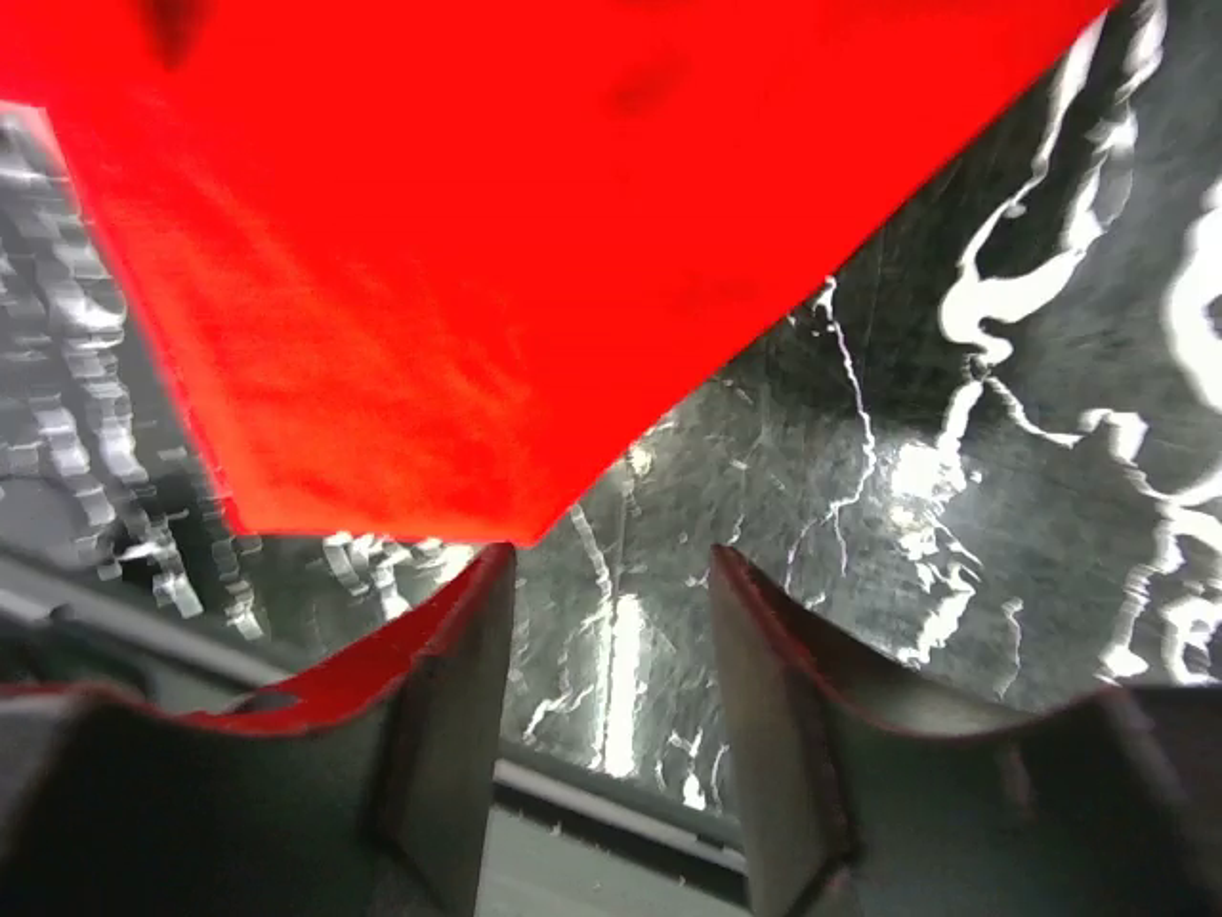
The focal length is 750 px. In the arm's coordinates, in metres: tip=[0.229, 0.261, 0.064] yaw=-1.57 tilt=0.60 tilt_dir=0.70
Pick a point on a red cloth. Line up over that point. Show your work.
Red cloth: at (535, 249)
Spot straight below the gripper: (696, 460)
Gap right in the image ~ -0.042 m
Gap up in the image ~ 0.052 m
Image right, in the arm's axes = (cos(yaw), sin(yaw)) = (cos(-1.57), sin(-1.57)) = (0.001, -1.000)
Image up, in the arm's axes = (-sin(yaw), cos(yaw)) = (1.000, 0.001)
Move = gap right * image right + gap up * image up = -0.042 * (0.001, -1.000) + 0.052 * (1.000, 0.001) = (0.052, 0.042) m
New position = tip + move = (0.229, 0.261) + (0.052, 0.042) = (0.281, 0.303) m
Length of the move = sqrt(0.052**2 + 0.042**2) = 0.067 m
Lined up before moving (within 0.02 m)? 0.067 >= 0.02, so no
